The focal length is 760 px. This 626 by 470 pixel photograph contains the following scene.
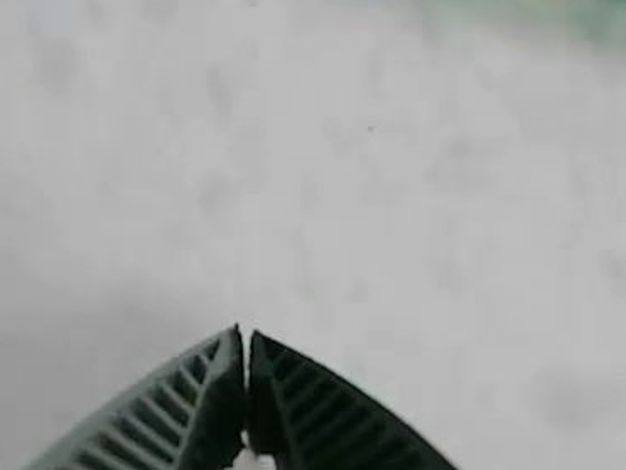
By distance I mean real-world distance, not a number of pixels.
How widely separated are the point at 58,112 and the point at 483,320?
0.327ft

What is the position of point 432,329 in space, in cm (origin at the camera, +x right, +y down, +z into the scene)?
(2.4, 1.9, 15.2)

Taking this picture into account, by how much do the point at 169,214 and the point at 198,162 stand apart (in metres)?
0.01

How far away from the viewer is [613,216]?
0.15 meters

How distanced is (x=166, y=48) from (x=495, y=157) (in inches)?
2.94

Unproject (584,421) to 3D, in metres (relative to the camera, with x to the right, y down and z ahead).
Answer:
(0.051, 0.035, 0.148)

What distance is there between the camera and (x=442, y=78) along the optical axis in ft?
0.53

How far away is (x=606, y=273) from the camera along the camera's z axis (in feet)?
0.50

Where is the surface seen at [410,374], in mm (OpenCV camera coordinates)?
(19, 27, 151)

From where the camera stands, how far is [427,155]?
0.16 metres

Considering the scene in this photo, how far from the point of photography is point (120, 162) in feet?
0.53

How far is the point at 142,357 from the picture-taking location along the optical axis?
0.502ft

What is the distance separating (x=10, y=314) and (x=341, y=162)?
75 mm

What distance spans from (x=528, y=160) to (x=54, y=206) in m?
0.10

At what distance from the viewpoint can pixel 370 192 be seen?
0.517 ft

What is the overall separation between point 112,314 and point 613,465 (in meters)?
0.10

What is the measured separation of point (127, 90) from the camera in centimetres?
16.4

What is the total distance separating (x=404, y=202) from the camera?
0.16 meters
